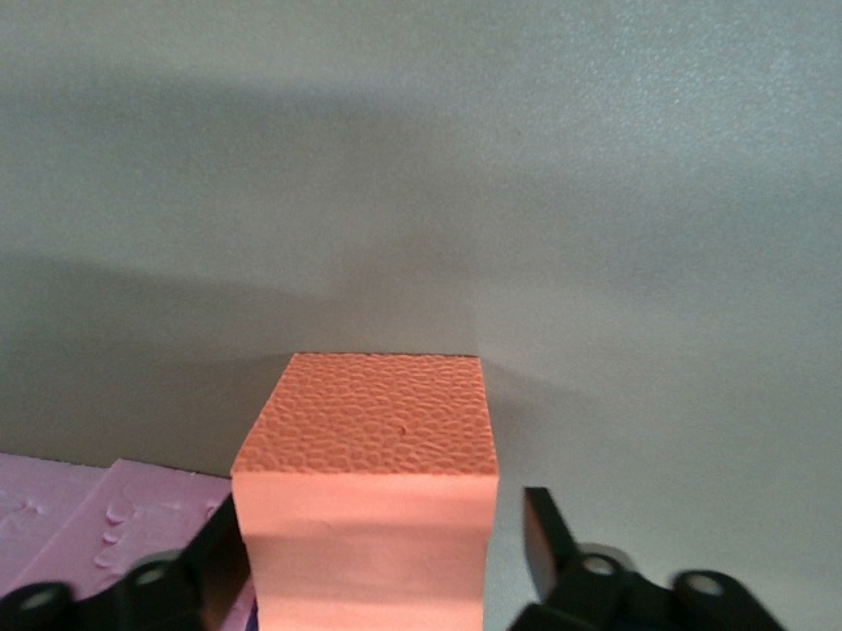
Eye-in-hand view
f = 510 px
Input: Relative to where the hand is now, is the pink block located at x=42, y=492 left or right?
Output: left
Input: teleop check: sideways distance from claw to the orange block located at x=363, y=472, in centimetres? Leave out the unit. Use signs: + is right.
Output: -0.3
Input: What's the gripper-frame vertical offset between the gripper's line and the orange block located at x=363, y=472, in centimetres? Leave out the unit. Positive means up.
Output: +3.1
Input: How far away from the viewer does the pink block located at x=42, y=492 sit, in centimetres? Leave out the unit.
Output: 16.8
